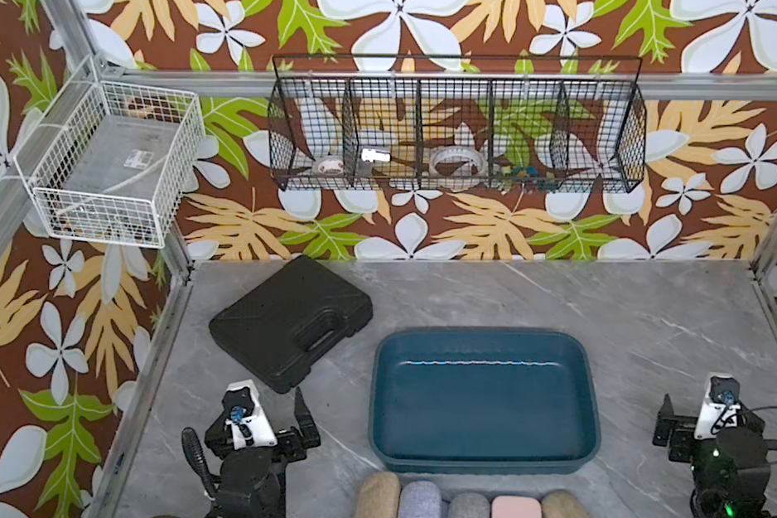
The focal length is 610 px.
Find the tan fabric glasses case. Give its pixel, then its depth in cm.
(375, 514), 83.8 cm
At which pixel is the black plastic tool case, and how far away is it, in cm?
(275, 330), 105.8 cm
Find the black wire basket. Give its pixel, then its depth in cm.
(350, 122), 97.8 cm
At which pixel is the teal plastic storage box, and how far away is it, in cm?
(527, 406), 102.3 cm
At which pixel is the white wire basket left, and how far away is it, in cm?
(108, 161), 86.6 cm
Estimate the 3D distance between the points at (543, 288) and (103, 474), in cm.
84.1
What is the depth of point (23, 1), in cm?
80.5
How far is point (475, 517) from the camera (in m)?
0.84
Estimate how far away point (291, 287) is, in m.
1.13
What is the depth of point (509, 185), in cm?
95.8
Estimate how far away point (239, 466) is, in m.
0.69
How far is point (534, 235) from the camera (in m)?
1.22
